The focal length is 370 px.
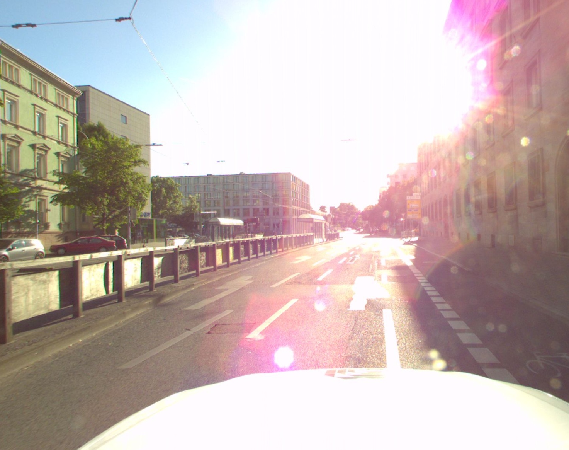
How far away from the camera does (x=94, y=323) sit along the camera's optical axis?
651 cm

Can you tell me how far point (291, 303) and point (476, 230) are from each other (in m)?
22.6

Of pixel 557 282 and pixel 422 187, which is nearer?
pixel 557 282

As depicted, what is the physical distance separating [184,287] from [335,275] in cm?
473

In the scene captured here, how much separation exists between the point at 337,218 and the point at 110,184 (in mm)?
36624

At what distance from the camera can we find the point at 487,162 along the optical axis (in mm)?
22495

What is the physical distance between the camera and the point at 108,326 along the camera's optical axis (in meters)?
6.72

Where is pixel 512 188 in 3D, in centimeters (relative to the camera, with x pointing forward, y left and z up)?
(1855, -1250, 195)

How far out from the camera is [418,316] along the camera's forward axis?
20.3 feet

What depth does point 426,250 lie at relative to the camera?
79.4 ft

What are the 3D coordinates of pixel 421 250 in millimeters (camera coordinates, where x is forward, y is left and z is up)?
(25488, -9894, -1836)

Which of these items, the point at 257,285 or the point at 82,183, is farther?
the point at 82,183

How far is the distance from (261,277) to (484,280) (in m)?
6.99

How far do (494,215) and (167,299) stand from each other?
1985cm

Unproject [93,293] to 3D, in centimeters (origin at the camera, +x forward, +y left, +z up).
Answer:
(752, 333, -123)

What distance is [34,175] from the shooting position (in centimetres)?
3660

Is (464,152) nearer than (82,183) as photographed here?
Yes

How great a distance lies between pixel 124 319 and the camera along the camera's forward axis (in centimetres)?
726

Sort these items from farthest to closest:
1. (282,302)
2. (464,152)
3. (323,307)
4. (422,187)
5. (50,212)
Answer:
(422,187)
(50,212)
(464,152)
(282,302)
(323,307)

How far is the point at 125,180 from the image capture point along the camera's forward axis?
35907 mm

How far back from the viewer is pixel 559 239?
42.7 feet

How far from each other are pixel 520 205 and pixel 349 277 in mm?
11470

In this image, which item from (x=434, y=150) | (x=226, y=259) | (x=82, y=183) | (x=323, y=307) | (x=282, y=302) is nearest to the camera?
(x=323, y=307)
